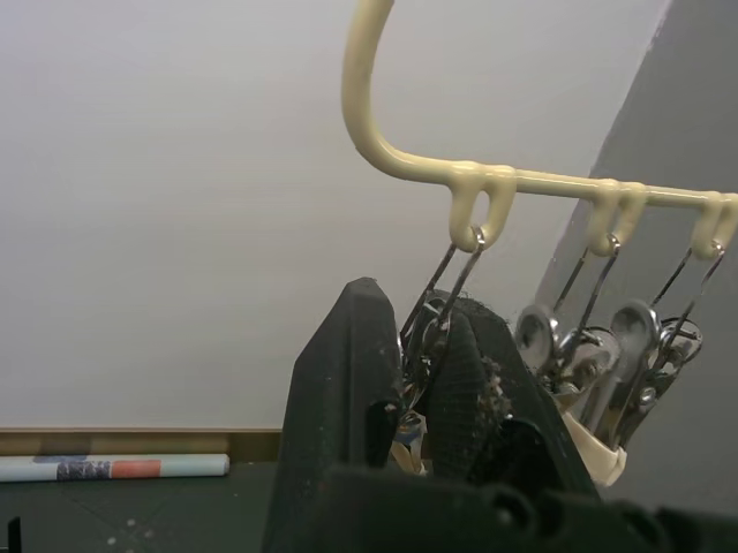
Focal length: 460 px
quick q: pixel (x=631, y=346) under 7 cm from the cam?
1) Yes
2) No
2)

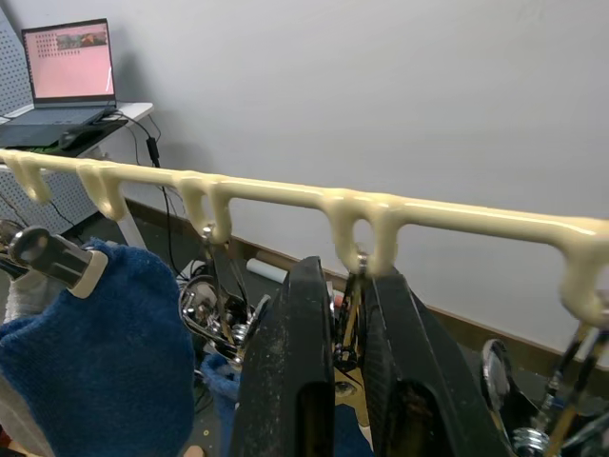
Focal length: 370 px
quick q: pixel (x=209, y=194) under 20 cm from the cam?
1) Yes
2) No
1)

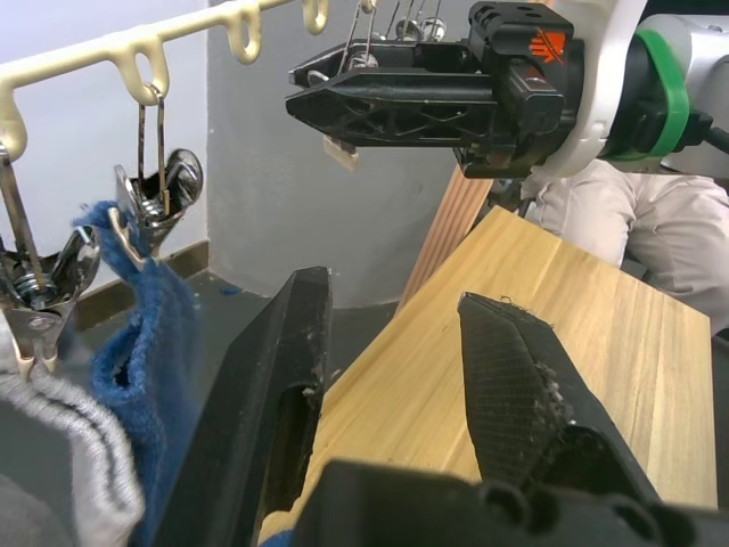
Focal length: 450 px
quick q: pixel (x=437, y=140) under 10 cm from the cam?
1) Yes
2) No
2)

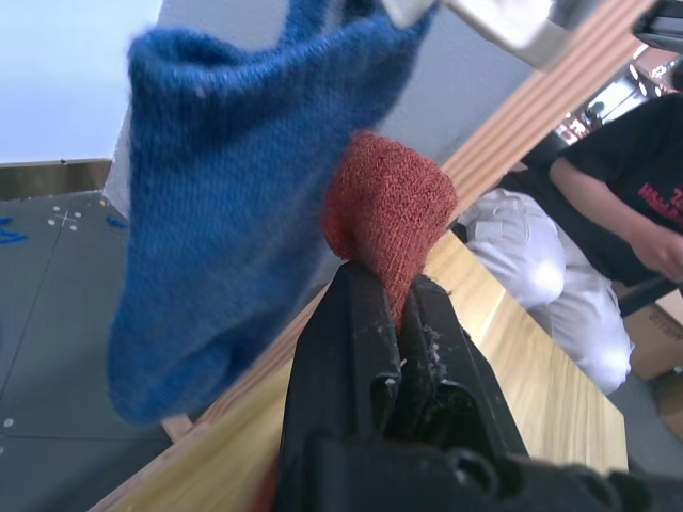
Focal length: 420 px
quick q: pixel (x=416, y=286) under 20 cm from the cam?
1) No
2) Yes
2)

